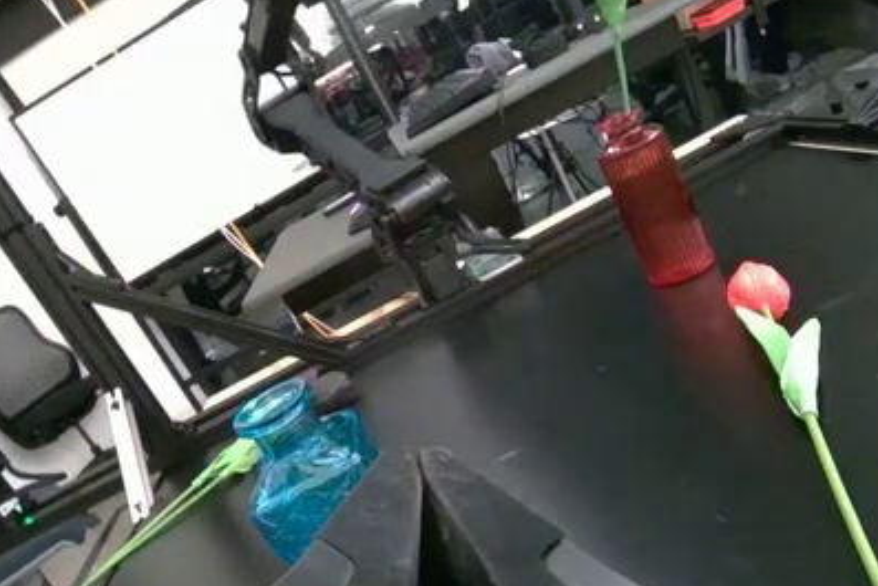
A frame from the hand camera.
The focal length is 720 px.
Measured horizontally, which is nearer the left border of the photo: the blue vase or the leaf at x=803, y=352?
The blue vase

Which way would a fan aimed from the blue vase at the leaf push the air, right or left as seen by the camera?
Right

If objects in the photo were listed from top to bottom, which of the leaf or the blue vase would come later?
The blue vase

